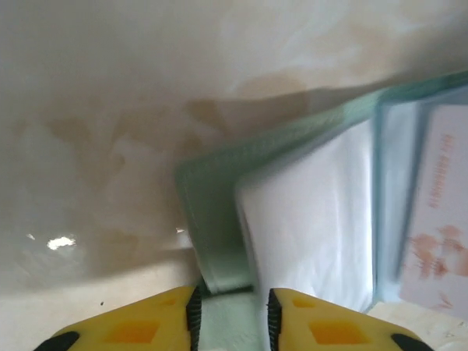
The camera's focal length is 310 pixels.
Q1. how far forward along the approach axis is the pinkish card relative to the finger tips
Use centimetres.
A1. About 1.4cm along the axis.

Q2. Should the end effector go left or right so it's aligned with the pinkish card?
A2. I'd say right.

